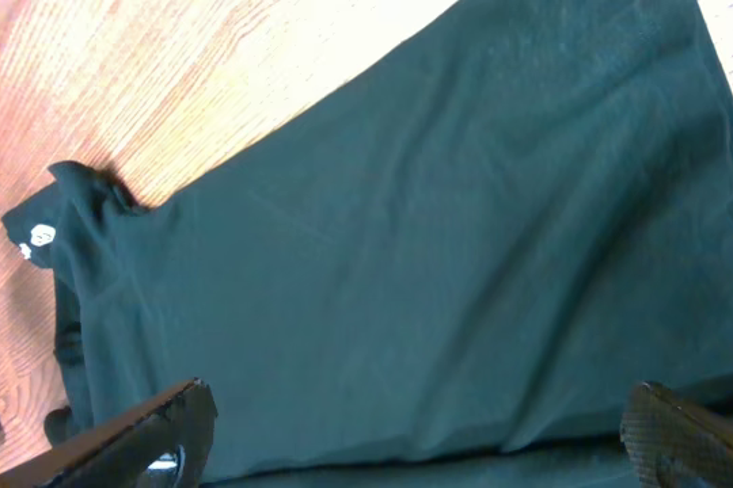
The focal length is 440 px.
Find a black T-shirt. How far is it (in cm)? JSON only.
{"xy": [474, 252], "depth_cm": 25.0}
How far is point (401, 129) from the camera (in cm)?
25.5
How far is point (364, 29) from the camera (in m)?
0.254
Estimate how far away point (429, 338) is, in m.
0.269
